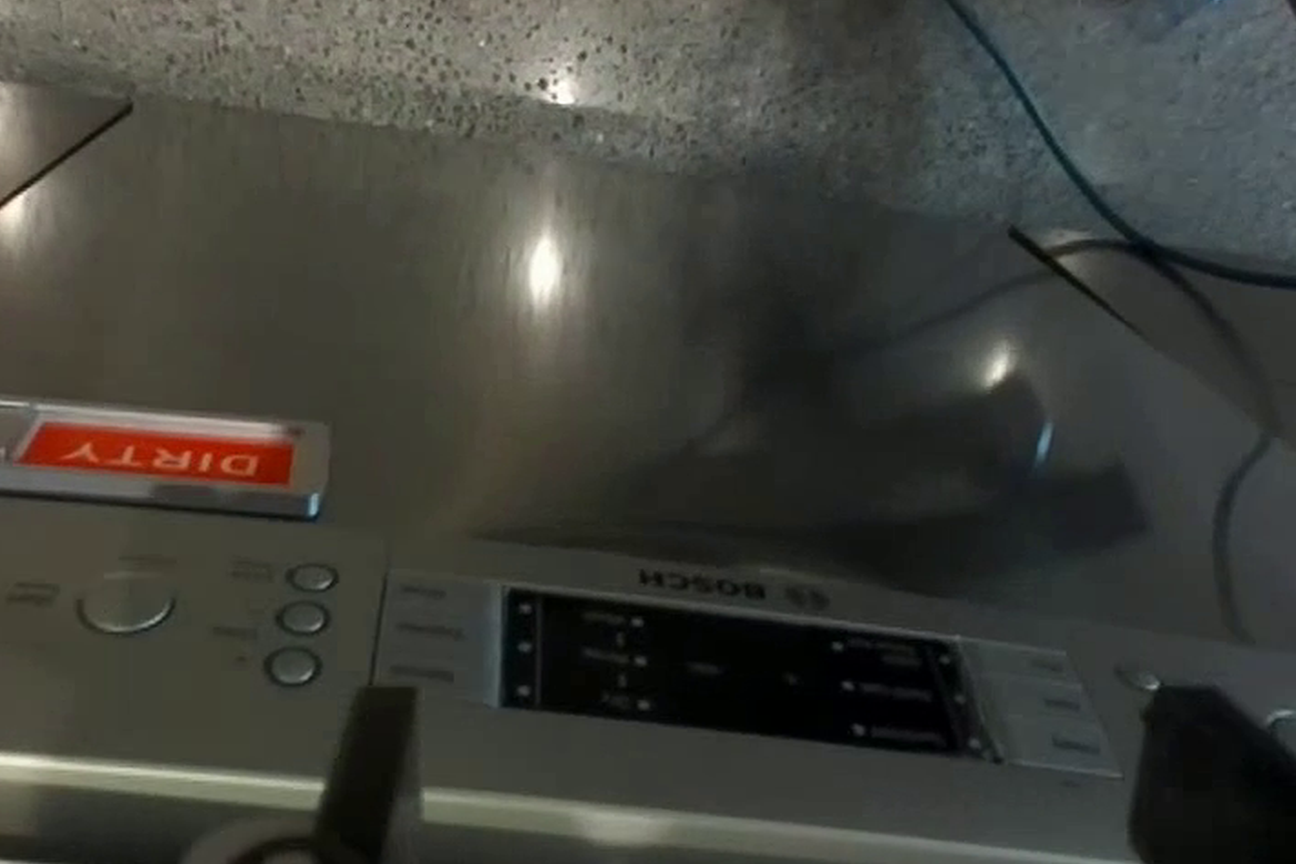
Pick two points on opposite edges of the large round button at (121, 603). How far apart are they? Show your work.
Actual size ~ 2.2 cm
Edges: (79, 603), (174, 603)
Size in pixels = 174 - 79 = 95 px
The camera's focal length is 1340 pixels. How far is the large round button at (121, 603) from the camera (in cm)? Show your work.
Distance = focal length * actual size / size in pixels = 1340 * 2.2 / 95 = 31.0 cm
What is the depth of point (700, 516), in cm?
42.2
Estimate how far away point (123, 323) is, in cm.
50.2
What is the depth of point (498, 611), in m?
0.330
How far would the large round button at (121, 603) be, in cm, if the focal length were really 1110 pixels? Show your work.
Distance = focal length * actual size / size in pixels = 1110 * 2.2 / 95 = 25.7 cm
